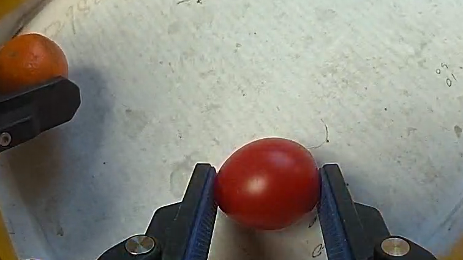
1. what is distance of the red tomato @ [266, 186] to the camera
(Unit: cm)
10.3 centimeters
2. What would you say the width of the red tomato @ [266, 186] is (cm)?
3.1 centimeters
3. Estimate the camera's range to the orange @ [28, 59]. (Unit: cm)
12.6 centimeters
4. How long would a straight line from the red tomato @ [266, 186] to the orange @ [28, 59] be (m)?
0.102 meters
